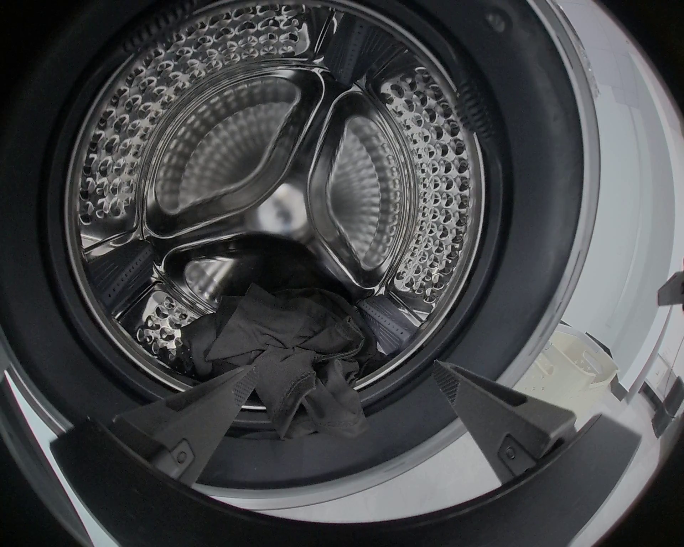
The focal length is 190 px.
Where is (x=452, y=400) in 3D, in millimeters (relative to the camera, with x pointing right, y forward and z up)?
(53, 69, -61)

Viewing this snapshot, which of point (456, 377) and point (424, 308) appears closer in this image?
point (456, 377)

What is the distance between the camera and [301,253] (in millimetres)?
305

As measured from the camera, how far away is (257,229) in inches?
10.13

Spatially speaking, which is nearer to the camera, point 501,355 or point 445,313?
point 501,355

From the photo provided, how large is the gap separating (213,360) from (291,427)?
0.12m

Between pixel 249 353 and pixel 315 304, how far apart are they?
101mm

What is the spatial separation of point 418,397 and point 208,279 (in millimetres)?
353

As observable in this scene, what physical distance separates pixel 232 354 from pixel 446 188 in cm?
38.2

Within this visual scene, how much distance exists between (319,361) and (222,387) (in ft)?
0.39

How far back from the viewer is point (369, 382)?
0.16 metres

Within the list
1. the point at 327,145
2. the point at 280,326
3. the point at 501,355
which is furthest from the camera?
the point at 327,145

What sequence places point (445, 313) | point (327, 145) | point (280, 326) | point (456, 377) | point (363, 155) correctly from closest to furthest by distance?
point (456, 377) < point (445, 313) < point (280, 326) < point (327, 145) < point (363, 155)

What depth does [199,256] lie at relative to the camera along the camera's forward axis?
0.881 ft

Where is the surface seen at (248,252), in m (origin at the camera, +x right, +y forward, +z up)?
(-0.153, 0.284, 0.034)

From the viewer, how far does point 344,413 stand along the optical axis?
0.12m

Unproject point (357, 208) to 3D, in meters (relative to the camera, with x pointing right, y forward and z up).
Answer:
(0.030, 0.326, 0.118)

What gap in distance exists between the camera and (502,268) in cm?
11.2

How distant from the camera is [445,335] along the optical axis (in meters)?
0.15

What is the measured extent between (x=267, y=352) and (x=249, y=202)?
0.20m

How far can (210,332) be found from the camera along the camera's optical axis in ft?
0.66

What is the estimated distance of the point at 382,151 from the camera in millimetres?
317

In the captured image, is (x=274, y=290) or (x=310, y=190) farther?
(x=274, y=290)
